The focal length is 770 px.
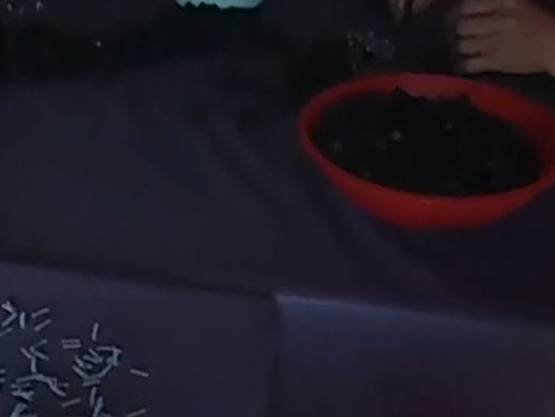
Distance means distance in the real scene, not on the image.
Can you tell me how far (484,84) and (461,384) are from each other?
0.299 m

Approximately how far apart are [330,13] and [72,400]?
77.9cm

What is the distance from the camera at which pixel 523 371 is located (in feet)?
2.083

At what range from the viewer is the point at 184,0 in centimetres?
119.7

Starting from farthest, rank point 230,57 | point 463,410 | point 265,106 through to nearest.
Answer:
point 230,57
point 265,106
point 463,410

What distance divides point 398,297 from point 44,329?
28.2 cm

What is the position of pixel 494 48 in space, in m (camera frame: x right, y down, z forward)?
(0.198, -0.146, 0.693)

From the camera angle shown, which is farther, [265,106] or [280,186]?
[265,106]

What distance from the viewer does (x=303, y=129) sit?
694 millimetres

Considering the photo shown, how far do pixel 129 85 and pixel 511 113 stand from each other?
0.430 m

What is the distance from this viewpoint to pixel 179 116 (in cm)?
85.6

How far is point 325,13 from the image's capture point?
114.7 centimetres

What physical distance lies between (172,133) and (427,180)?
32.7cm

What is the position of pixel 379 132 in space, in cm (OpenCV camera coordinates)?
(9.2, -6.8, 68.4)

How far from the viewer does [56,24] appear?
1135 millimetres

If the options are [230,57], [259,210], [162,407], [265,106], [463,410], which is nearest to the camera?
[162,407]

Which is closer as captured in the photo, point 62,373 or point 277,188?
point 62,373

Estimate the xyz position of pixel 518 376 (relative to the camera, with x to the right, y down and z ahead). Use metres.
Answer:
(0.202, 0.140, 0.639)

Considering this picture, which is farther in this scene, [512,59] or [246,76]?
[246,76]

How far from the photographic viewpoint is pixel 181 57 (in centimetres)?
106.0

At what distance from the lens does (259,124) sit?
927 mm

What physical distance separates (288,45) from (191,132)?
1.084 feet

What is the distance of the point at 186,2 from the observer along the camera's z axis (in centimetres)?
119.1
